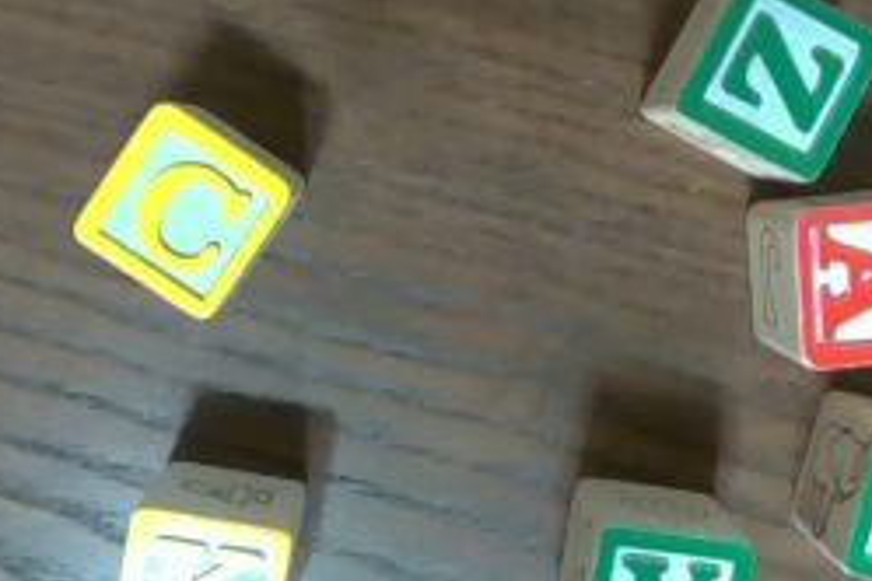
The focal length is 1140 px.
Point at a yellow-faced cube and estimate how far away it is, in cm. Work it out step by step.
Location: (194, 197)
Endpoints: (139, 282), (238, 133)
Size in pixels = sqrt((238 - 139)^2 + (282 - 133)^2) = 179 px
Real size ≈ 3.2 cm
Distance from the camera = focal length * real size / size in pixels = 1140 * 3.2 / 179 = 20.4 cm
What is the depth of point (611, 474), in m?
0.241
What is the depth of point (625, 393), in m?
0.240
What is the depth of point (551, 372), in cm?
23.9
